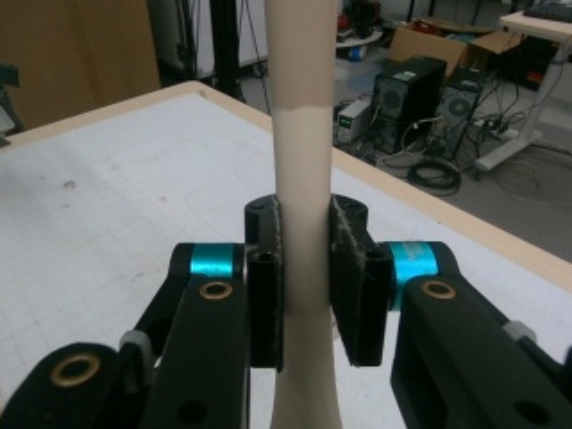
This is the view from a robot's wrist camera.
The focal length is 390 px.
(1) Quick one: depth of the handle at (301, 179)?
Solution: 9.1 cm.
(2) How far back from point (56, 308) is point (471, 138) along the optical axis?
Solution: 161.2 cm.
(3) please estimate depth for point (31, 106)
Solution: 183.6 cm.
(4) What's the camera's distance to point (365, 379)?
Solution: 35.5 cm.
